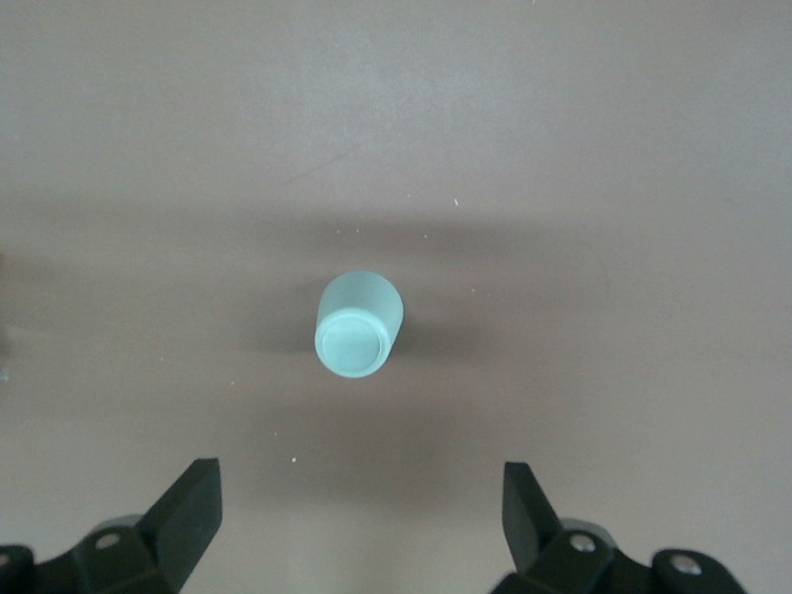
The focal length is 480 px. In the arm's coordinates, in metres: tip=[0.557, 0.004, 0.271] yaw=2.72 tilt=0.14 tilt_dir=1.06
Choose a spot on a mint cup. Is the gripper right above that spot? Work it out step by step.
Mint cup: at (361, 308)
Where the gripper would land: (386, 294)
Error right in the image ≈ -0.017 m
Error up in the image ≈ 0.002 m
Image right, in the arm's axes = (cos(yaw), sin(yaw)) = (cos(2.72), sin(2.72)) = (-0.912, 0.409)
Image up, in the arm's axes = (-sin(yaw), cos(yaw)) = (-0.409, -0.912)
Move = error right · image right + error up · image up = -0.017 · (-0.912, 0.409) + 0.002 · (-0.409, -0.912) = (0.015, -0.009) m
Goal = tip + move = (0.557, 0.004) + (0.015, -0.009) = (0.572, -0.005) m
Distance to move = √(0.015² + (-0.009)²) = 0.017 m
Lined up (within 0.02 m)? 0.017 < 0.02, so yes
